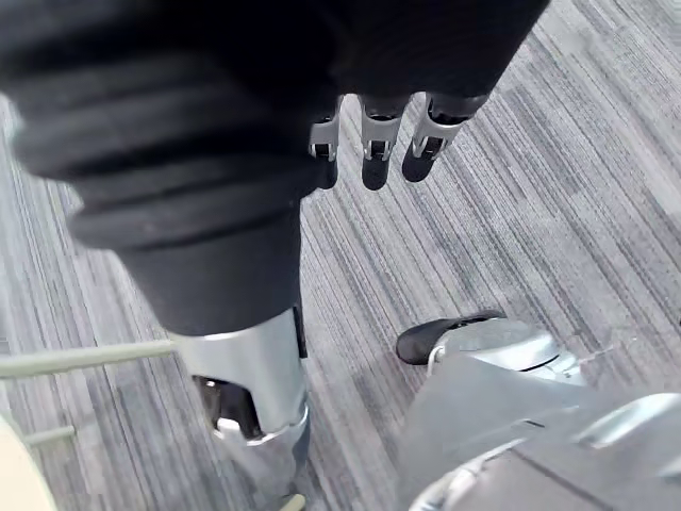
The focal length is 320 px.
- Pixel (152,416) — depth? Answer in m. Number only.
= 0.698
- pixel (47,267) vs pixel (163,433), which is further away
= pixel (47,267)
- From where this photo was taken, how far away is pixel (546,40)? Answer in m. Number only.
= 0.619
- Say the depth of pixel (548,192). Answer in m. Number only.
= 0.572
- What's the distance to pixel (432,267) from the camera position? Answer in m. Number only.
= 0.598
